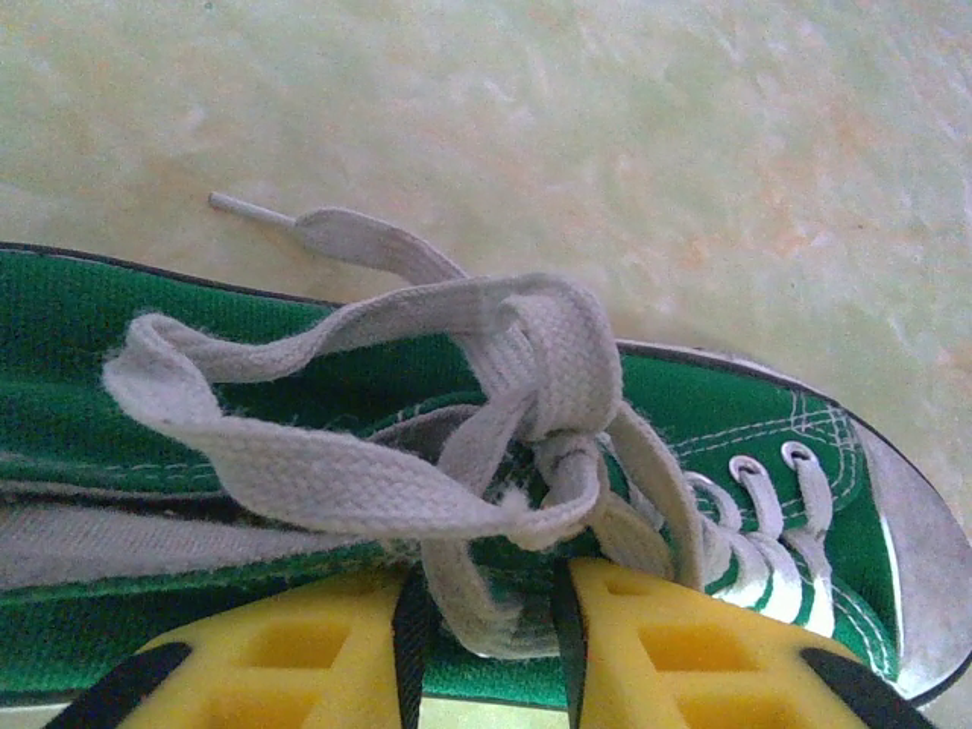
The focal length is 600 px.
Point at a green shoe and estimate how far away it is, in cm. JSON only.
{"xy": [217, 447], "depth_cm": 5.9}
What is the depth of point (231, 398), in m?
0.090
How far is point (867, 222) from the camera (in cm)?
23.9
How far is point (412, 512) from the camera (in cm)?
6.3
